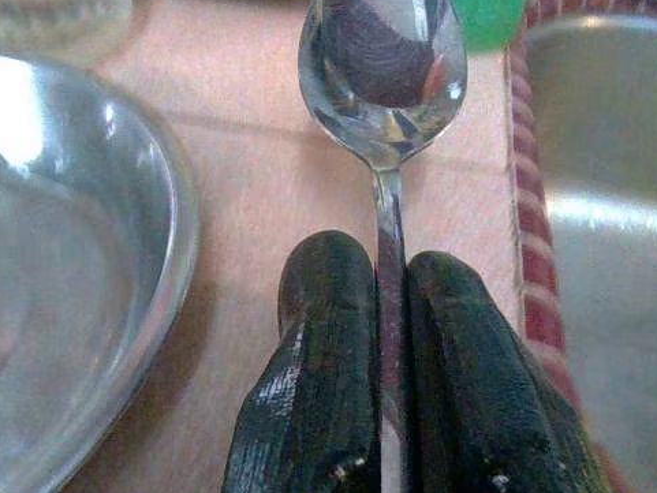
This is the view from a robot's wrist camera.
Is the surface at (x=204, y=3) located more distant from the camera compared to the surface at (x=171, y=481)?
Yes.
Estimate the true distance between the surface at (x=480, y=370) and the surface at (x=204, y=3). Report lengths in centimeters.
My estimate is 23.6 centimetres.
Say the depth of the surface at (x=104, y=490). Report lengths in centimeters.
That's 10.7 centimetres.
How far off is the surface at (x=480, y=370) from whoever took this picture? Report lengths in centimeters.
Its depth is about 6.4 centimetres.
How far into the scene is the surface at (x=25, y=310), counting from the camera? Report lengths in centimeters.
It's 13.4 centimetres away.
Could you estimate how far the surface at (x=379, y=148) is from the camera? Report lengths in centimeters.
Looks like 12.9 centimetres.
Tell me the distance from the viewpoint to the surface at (x=388, y=137). Report lengths in centimeters.
About 12.9 centimetres from the camera.
